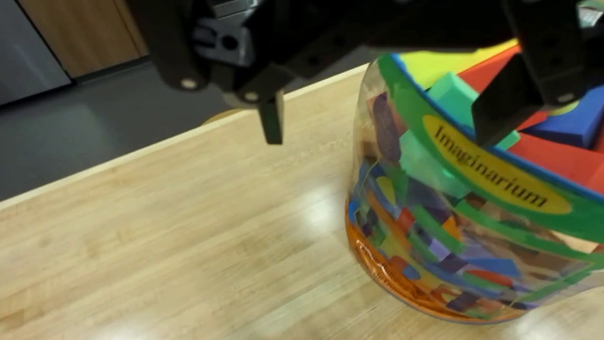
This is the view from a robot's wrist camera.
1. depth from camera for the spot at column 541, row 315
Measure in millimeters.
272
